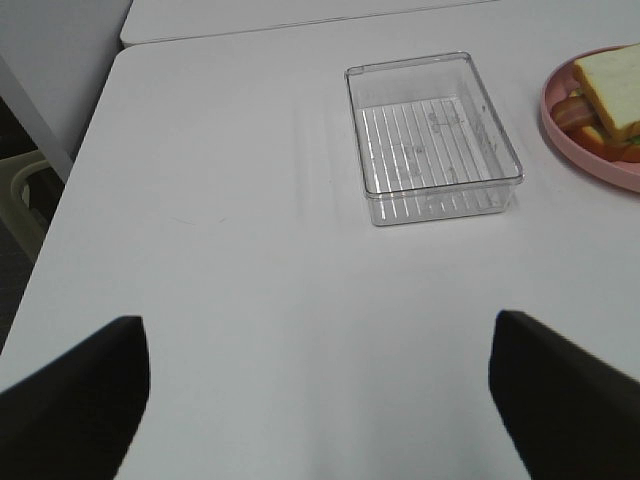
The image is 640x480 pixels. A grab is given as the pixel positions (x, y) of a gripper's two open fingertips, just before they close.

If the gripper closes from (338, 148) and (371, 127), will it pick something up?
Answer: No

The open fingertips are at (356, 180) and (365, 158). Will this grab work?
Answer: No

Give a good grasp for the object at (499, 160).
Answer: [[463, 127], [504, 124]]

